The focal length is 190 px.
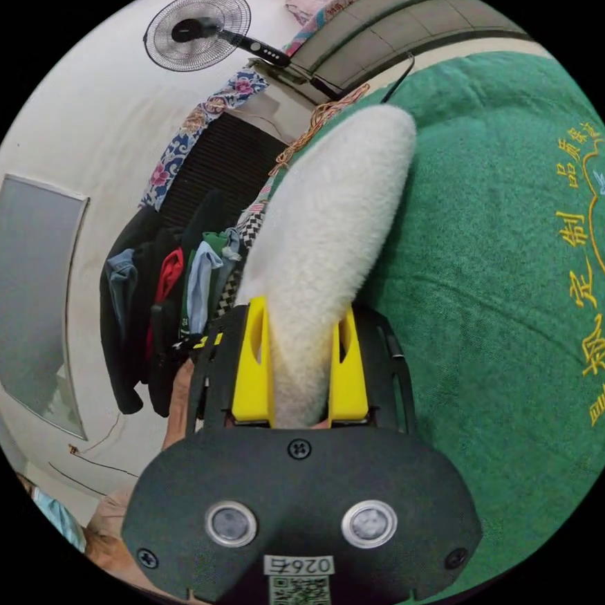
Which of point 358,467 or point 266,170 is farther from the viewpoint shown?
point 266,170

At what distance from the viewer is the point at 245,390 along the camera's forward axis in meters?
0.07

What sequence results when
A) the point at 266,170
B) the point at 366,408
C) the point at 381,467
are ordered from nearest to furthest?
1. the point at 381,467
2. the point at 366,408
3. the point at 266,170

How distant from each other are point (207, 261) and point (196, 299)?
0.329 ft

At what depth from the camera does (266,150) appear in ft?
3.05

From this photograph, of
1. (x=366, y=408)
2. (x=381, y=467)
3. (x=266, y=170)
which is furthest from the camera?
(x=266, y=170)

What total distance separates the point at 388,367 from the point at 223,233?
0.51m

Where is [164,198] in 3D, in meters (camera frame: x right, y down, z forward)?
(-0.722, -0.540, 0.772)

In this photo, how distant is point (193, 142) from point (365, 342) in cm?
124.8

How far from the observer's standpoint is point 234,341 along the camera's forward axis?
0.283 feet

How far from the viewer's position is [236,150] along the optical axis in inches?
33.72

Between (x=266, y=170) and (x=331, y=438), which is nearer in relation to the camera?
(x=331, y=438)

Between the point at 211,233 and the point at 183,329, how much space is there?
0.830ft

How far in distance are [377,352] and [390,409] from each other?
27mm

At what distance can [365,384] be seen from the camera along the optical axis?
0.07 metres

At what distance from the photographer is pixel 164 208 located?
0.79 meters

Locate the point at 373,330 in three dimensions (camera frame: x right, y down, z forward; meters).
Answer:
(0.034, 0.014, 0.090)

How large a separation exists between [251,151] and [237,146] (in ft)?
0.29

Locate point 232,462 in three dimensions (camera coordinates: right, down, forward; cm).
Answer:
(-1.9, 4.4, 4.1)

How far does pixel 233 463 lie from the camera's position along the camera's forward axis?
0.04 m

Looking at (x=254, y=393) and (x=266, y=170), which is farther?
(x=266, y=170)

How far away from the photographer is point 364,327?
9.2 cm

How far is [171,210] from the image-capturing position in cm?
81.5
